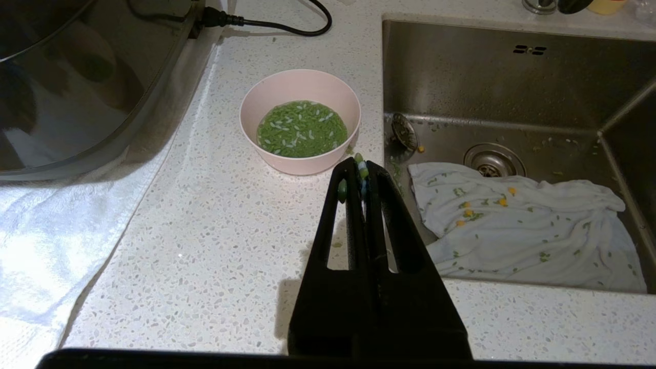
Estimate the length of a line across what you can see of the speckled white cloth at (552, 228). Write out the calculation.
Real size ≈ 35.9 cm
Edges: (421, 218), (630, 235)
Size in pixels = √((630 − 421)² + (235 − 218)²) = 210 px
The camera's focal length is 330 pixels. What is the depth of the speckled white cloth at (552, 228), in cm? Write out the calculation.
Depth = focal length × real size ÷ size in pixels = 330 × 35.9 ÷ 210 = 56.4 cm
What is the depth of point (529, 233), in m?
0.544
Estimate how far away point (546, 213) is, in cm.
56.3
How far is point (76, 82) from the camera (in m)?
0.233
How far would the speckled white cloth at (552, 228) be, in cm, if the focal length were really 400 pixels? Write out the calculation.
Depth = focal length × real size ÷ size in pixels = 400 × 35.9 ÷ 210 = 68.4 cm
